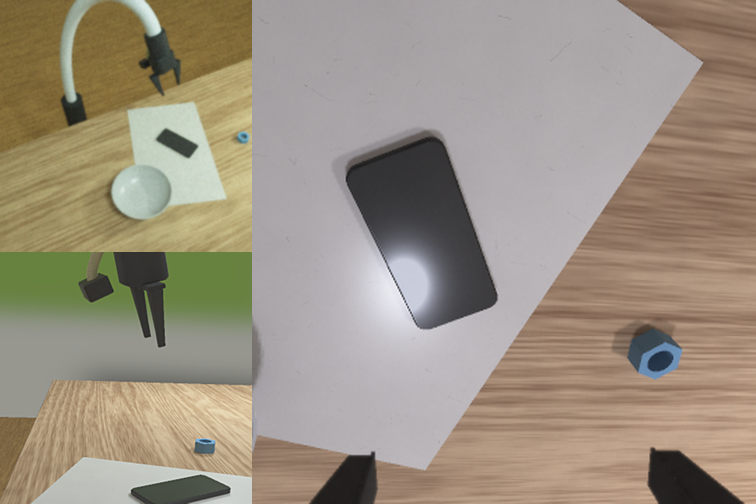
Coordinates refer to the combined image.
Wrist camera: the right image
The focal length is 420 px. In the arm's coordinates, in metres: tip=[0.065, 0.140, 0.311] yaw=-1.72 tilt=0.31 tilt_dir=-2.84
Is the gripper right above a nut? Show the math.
Nut: pixel (649, 347)
Where the gripper would land: (428, 174)
Offset right in the image ≈ 0.188 m
Offset up in the image ≈ -0.171 m
Image right, in the arm's axes = (cos(yaw), sin(yaw)) = (cos(-1.72), sin(-1.72)) = (-0.149, -0.989)
Image up, in the arm's axes = (-sin(yaw), cos(yaw)) = (0.989, -0.149)
Move = offset right × image right + offset up × image up = 0.188 × (-0.149, -0.989) + (-0.171) × (0.989, -0.149) = (-0.197, -0.160) m
Goal = tip + move = (0.065, 0.140) + (-0.197, -0.160) = (-0.132, -0.020) m
Length of the move = √((-0.197)² + (-0.160)²) = 0.254 m
Lined up (within 0.02 m)? 0.254 ≥ 0.02, so no
